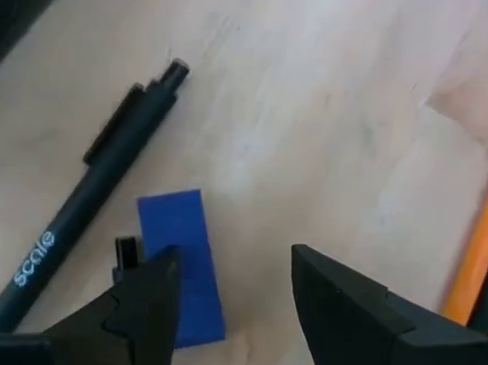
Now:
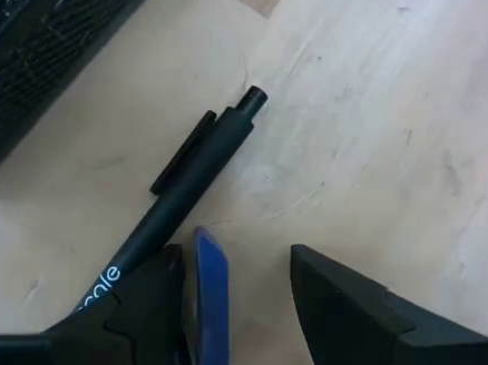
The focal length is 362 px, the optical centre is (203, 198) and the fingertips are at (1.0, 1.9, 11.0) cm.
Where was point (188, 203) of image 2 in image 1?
[120, 169]
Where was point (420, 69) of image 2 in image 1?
[332, 41]
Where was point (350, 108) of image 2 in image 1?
[270, 76]
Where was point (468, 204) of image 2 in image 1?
[385, 163]
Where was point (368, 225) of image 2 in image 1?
[292, 185]
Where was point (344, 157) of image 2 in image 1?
[267, 122]
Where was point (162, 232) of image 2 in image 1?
[94, 195]
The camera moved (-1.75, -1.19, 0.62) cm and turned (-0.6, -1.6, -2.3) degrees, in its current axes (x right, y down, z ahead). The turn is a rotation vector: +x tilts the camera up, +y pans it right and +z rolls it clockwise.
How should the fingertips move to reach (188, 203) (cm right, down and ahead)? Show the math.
Same point in image 1: (120, 169)
Lens distortion: small
Corrected for the turn = (120, 169) rotated by (0.6, 1.6, 2.3) degrees = (132, 162)
Disparity in x = 132 - 188 = -56 px
Pixels from centre = 132 - 203 = -71 px
Depth = (focal length * move right - pixels from centre * move ahead) / disparity = (362 * (-1.75) - (-71) * 0.62) / (-56) = (-633.5 - (-44.02)) / (-56) = -589.48 / (-56) = 10.5 cm
Right of the camera = (x - centre x) * depth / focal length = (188 - 203) * 10.5 / 362 = -0.4 cm
Down from the camera = (y - centre y) * depth / focal length = (203 - 198) * 10.5 / 362 = 0.1 cm
From the fingertips = (right, down, depth) - fingertips = (-0.4, 0.1, 10.5) - (1.0, 1.9, 11.0) = (-1.4, -1.8, -0.5) cm
Between the fingers? no
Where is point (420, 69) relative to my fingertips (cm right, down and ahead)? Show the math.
Same point in image 1: (332, 41)
Lens distortion: small
Corrected for the turn = (332, 41) rotated by (0.6, 1.6, 2.3) degrees = (351, 40)
Disparity in x = 351 - 420 = -69 px
Pixels from centre = 351 - 203 = 148 px
Depth = (focal length * move right - pixels from centre * move ahead) / disparity = (362 * (-1.75) - 148 * 0.62) / (-69) = (-633.5 - 91.76) / (-69) = -725.26 / (-69) = 10.5 cm
Right of the camera = (x - centre x) * depth / focal length = (420 - 203) * 10.5 / 362 = 6.3 cm
Down from the camera = (y - centre y) * depth / focal length = (69 - 198) * 10.5 / 362 = -3.7 cm
From the fingertips = (right, down, depth) - fingertips = (6.3, -3.7, 10.5) - (1.0, 1.9, 11.0) = (5.3, -5.6, -0.5) cm
Between the fingers? no
